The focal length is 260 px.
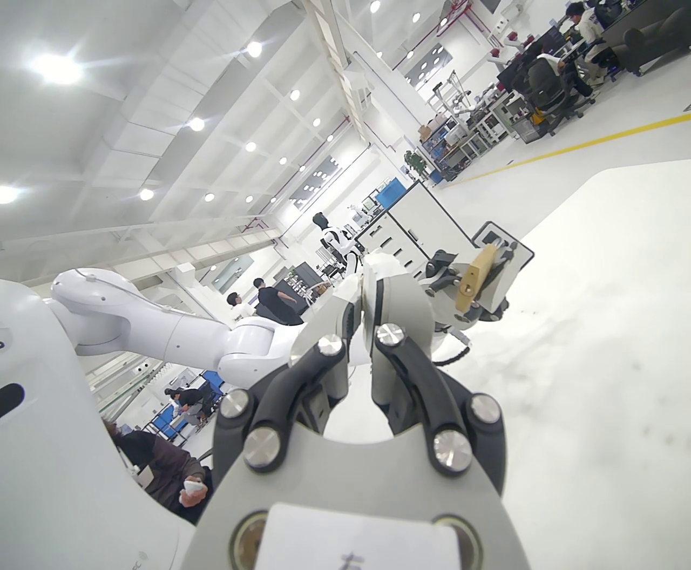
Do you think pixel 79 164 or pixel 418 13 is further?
pixel 418 13

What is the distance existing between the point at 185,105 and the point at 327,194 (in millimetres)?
3440

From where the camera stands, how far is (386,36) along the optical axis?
510.3cm

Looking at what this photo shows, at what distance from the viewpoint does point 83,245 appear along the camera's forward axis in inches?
145.11

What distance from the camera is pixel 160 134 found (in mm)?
3414

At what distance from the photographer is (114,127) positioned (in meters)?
2.848

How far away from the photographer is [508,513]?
0.226 meters

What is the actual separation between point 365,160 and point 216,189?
11.188ft

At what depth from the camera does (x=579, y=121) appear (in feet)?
9.745

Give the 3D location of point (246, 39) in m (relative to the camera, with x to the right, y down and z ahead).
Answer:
(-1.395, -3.114, 3.208)

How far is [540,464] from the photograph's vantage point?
23.9cm

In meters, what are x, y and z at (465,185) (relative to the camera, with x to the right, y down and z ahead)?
(2.186, -1.637, 4.839)

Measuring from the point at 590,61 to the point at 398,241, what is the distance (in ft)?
12.161

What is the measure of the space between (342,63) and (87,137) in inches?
162.48

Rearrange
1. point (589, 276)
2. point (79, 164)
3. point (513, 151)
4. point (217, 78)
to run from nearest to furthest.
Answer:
point (589, 276) < point (79, 164) < point (217, 78) < point (513, 151)

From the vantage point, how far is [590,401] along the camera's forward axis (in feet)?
0.803

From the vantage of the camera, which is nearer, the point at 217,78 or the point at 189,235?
the point at 217,78

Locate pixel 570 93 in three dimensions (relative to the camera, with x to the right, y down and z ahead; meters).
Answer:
(2.952, -2.392, 3.191)

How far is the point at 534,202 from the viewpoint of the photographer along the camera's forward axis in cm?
231.6

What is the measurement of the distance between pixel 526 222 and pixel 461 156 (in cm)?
437.6

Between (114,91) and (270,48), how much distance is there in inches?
88.62

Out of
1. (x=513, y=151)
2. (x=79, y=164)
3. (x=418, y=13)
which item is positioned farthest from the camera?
(x=418, y=13)

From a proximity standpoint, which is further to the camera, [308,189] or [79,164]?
[308,189]
